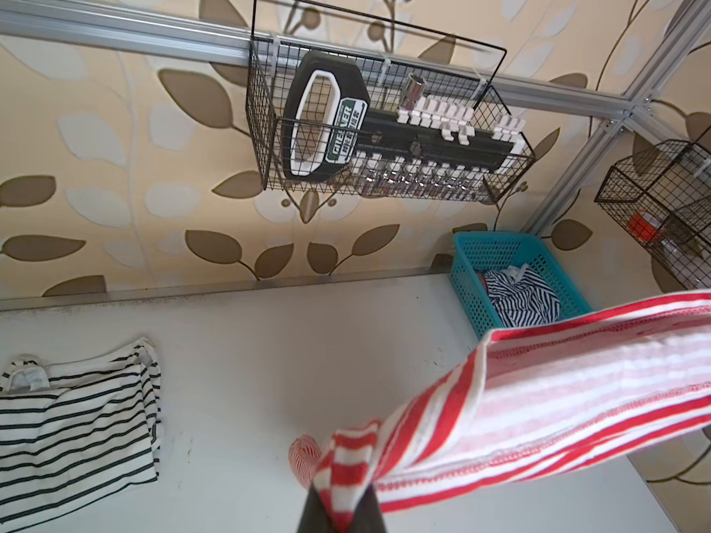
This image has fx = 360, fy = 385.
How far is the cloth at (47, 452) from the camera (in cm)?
51.1
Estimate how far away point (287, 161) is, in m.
0.41
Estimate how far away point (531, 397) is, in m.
0.11
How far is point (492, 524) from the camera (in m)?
0.56
